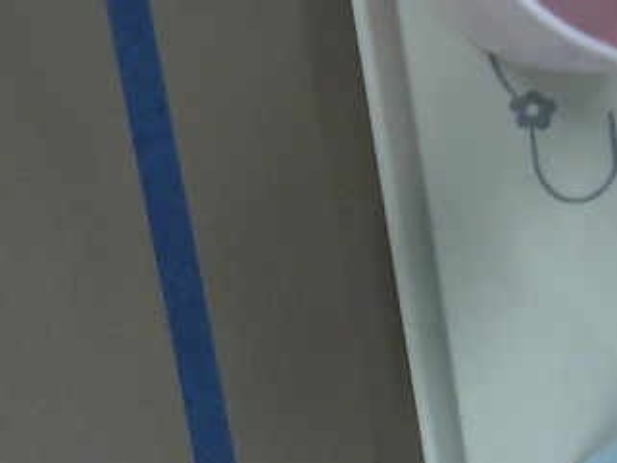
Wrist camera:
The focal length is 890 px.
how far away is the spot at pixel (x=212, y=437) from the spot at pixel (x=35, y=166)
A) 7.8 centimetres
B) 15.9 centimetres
A
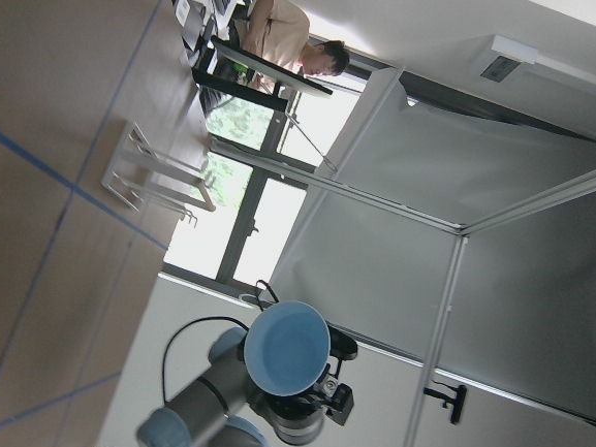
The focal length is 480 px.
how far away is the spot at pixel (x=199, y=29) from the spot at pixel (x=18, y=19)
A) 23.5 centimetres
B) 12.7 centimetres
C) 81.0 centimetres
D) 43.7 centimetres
C
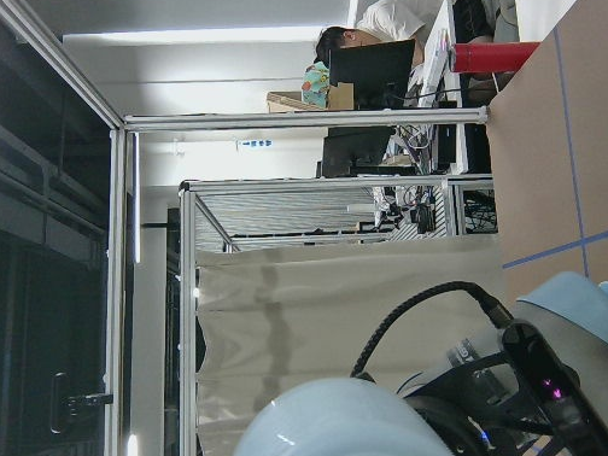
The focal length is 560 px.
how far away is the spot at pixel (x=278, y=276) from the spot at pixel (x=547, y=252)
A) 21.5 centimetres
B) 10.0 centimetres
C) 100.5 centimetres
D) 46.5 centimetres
C
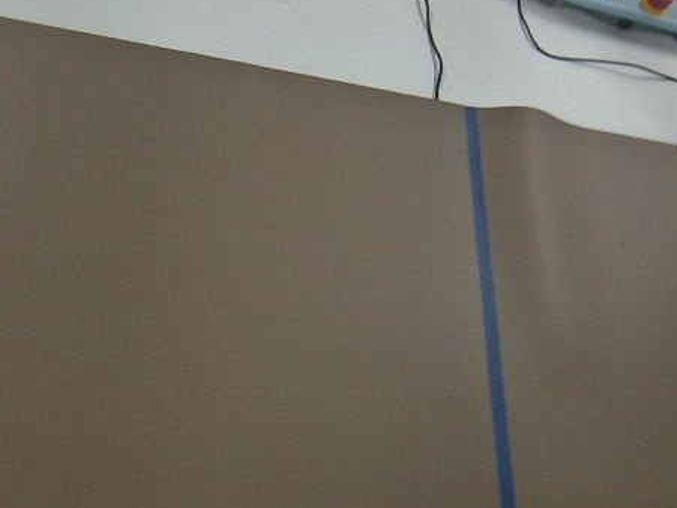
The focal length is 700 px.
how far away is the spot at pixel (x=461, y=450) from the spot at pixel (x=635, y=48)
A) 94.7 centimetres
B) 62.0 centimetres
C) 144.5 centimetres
B
